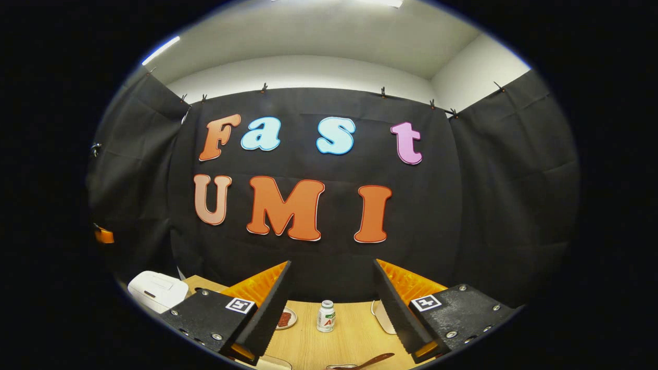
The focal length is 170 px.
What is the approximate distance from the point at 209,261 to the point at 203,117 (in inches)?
35.74

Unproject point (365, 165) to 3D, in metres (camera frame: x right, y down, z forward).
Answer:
(0.172, -0.107, 0.773)

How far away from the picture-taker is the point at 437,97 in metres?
1.525

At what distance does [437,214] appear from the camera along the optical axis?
0.744 m

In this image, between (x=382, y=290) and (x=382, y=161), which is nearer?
(x=382, y=290)

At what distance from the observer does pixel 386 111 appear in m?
0.853

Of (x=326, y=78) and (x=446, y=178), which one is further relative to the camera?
(x=326, y=78)

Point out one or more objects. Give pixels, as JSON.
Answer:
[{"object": "white bottle", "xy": [326, 316]}, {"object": "brown wooden handle", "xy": [372, 361]}]

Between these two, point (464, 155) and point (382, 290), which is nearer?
point (382, 290)

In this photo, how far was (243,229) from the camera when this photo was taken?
2.247 ft

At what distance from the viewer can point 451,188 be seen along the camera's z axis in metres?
0.771

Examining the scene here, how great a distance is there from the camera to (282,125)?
77.1cm

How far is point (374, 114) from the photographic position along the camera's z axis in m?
0.839

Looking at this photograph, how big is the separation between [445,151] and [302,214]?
0.914m

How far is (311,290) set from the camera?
0.658m

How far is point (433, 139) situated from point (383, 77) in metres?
1.370

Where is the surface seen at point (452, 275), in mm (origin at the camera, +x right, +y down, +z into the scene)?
(709, 584, 619)

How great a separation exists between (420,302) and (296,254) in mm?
719
